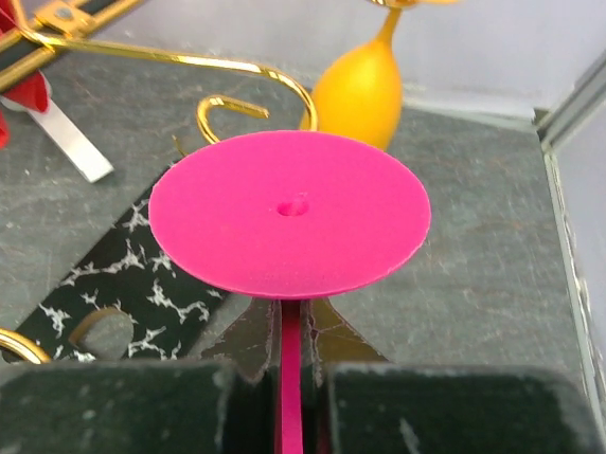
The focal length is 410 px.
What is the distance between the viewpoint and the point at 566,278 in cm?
48.1

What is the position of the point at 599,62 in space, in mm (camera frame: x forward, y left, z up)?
(529, -375, 208)

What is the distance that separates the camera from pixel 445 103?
600 millimetres

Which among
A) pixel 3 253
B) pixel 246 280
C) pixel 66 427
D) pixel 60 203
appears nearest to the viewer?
pixel 66 427

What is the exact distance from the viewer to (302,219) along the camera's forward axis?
4.17 inches

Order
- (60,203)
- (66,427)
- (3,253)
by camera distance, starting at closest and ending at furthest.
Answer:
(66,427), (3,253), (60,203)

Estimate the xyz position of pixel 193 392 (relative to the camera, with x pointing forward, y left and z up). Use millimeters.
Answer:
(33, 9, -13)

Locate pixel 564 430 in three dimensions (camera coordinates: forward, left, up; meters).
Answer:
(0.031, -0.020, -0.016)

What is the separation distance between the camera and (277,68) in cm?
58.3

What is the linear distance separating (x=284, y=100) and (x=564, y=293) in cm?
42.1

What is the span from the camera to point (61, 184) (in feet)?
1.513

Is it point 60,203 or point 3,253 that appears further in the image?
point 60,203

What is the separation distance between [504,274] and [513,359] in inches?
3.82

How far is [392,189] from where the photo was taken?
11.6cm

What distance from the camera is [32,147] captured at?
0.481 metres

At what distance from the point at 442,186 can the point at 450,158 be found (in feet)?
0.170

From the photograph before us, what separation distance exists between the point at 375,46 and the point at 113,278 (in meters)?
0.311

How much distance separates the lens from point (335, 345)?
0.083 m

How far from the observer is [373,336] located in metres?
0.418

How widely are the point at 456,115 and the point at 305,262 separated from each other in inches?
22.56

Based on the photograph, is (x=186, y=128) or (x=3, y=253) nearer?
(x=3, y=253)

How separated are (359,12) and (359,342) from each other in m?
0.509

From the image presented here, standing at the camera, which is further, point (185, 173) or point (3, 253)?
point (3, 253)
